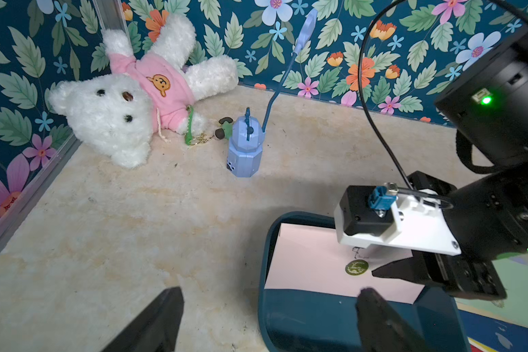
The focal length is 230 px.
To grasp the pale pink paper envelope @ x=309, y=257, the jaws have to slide right.
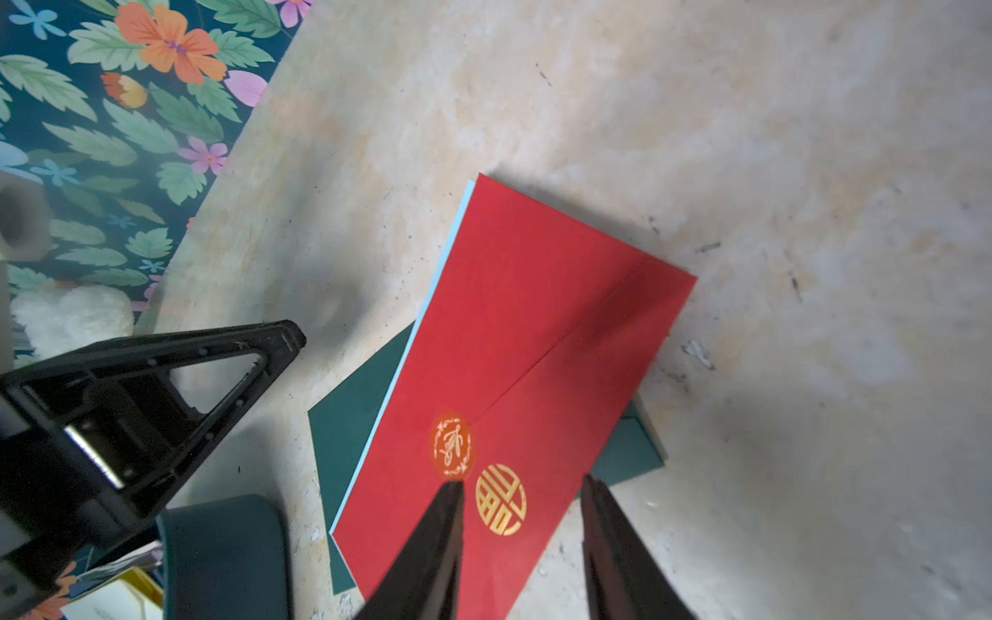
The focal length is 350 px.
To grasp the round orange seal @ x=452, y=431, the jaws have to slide left.
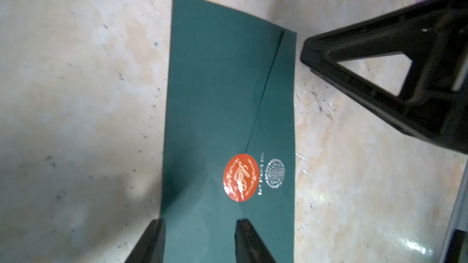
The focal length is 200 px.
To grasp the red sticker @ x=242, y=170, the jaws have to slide right.
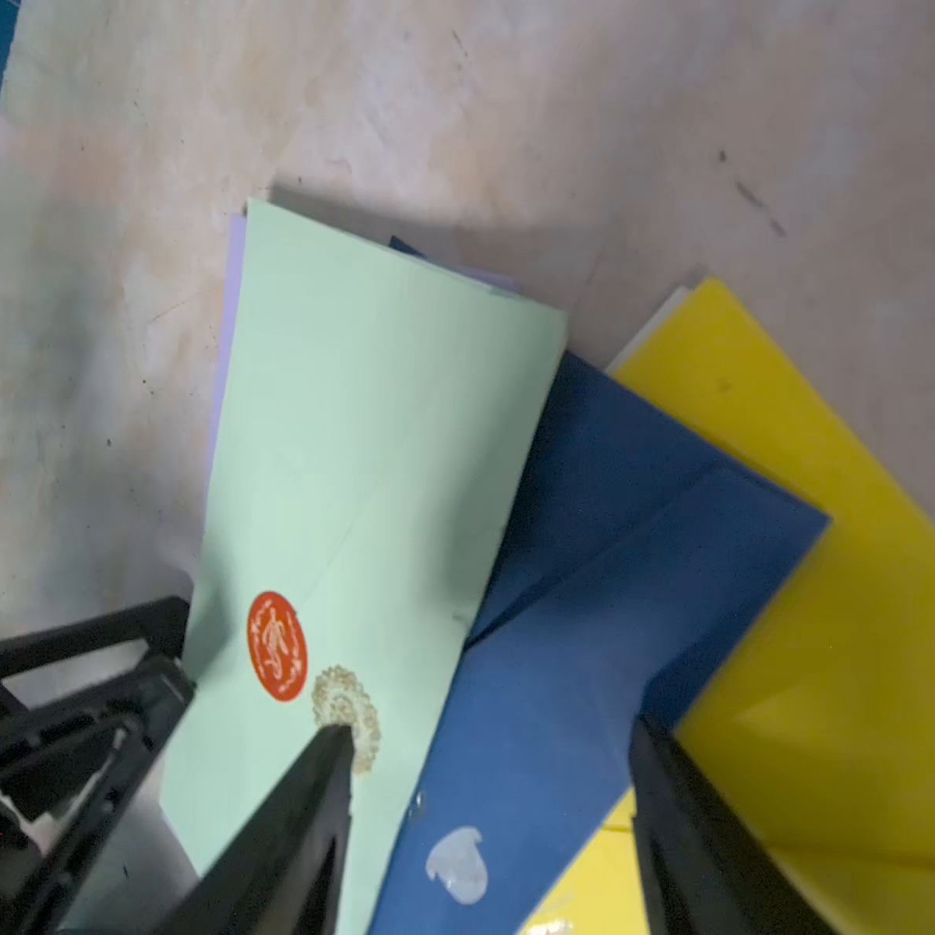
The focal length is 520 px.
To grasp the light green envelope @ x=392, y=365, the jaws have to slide left.
